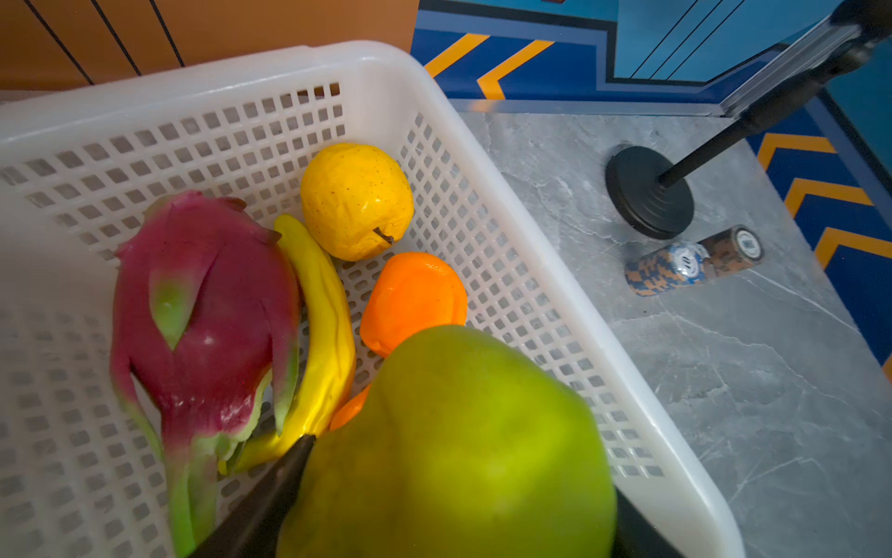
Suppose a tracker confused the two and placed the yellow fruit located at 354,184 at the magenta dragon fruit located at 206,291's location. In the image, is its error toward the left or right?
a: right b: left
b
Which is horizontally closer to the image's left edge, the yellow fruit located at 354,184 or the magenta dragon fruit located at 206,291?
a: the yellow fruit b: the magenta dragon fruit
b
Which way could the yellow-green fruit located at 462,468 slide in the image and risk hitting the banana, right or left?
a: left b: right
a
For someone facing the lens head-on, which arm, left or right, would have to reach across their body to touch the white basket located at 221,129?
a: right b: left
b
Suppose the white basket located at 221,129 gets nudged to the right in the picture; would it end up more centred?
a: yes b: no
a
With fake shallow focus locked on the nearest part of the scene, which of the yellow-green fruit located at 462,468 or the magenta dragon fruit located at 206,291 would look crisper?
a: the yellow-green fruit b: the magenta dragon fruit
a
